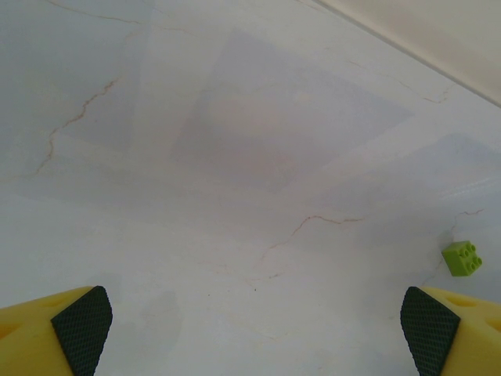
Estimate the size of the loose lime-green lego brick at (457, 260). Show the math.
Actual size ≈ 3.6 cm
Edges: (447, 266), (475, 252)
Size in the image = √((475 - 447)² + (266 - 252)²) = 31 px
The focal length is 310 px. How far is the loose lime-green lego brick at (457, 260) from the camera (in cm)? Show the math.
Distance = focal length · actual size / size in the image = 310 · 3.6 / 31 = 36.0 cm
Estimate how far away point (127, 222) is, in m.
0.23
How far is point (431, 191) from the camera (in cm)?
39.2
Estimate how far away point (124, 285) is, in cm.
21.2
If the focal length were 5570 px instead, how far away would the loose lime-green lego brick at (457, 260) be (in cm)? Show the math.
Distance = focal length · actual size / size in the image = 5570 · 3.6 / 31 = 646.8 cm
